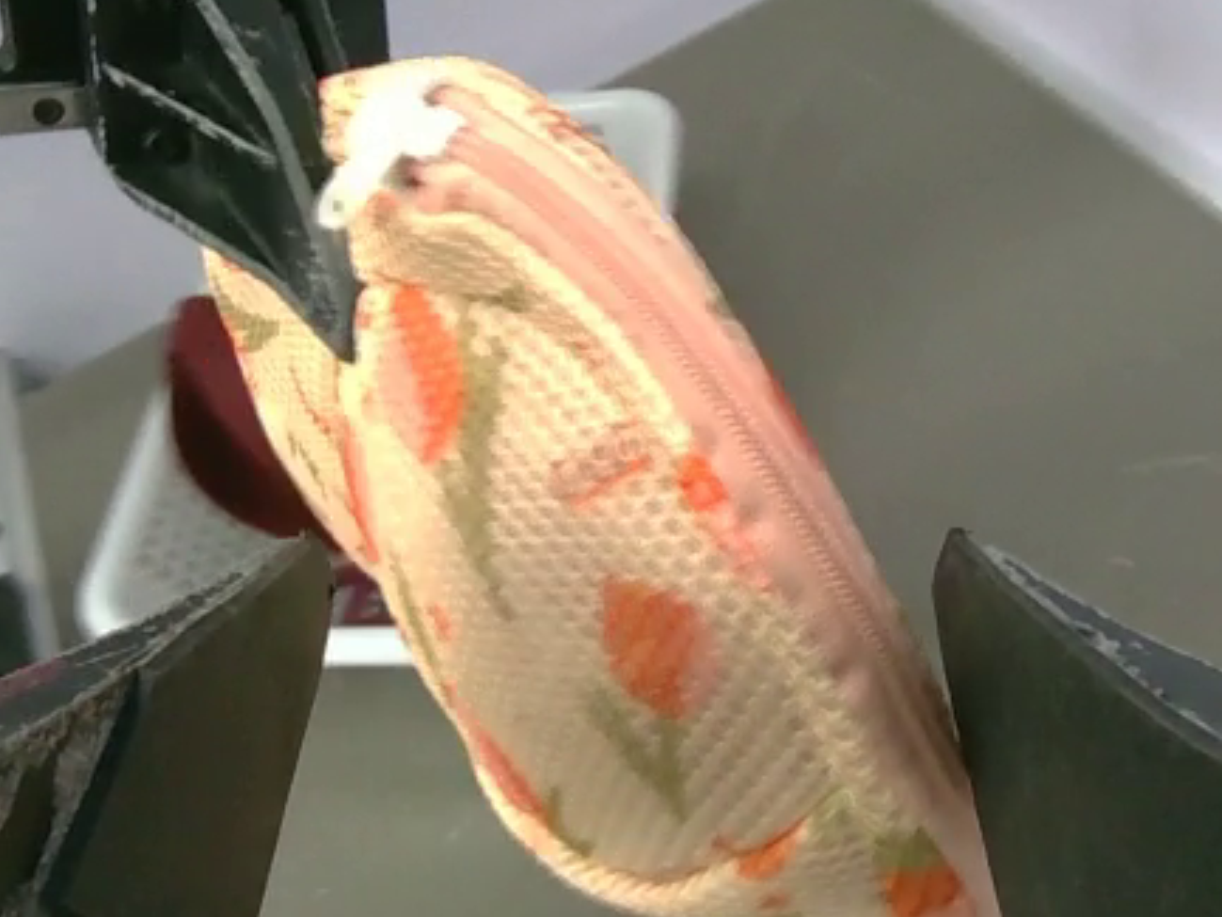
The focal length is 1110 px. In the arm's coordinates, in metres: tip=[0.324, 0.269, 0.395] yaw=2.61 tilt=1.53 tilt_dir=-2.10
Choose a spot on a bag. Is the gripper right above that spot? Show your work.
Bag: pixel (577, 481)
Spot straight below the gripper: (632, 562)
Gap right in the picture ≈ -0.006 m
Gap up in the picture ≈ 0.009 m
Picture right, in the arm's axes = (cos(yaw), sin(yaw)) = (cos(2.61), sin(2.61)) = (-0.862, 0.507)
Picture up, in the arm's axes = (-sin(yaw), cos(yaw)) = (-0.507, -0.862)
Move = gap right * picture right + gap up * picture up = -0.006 * (-0.862, 0.507) + 0.009 * (-0.507, -0.862) = (0.001, -0.011) m
Goal = tip + move = (0.324, 0.269) + (0.001, -0.011) = (0.325, 0.258) m
Length of the move = sqrt(0.001^2 + (-0.011)^2) = 0.011 m
Lined up (within 0.02 m)? 0.011 < 0.02, so yes
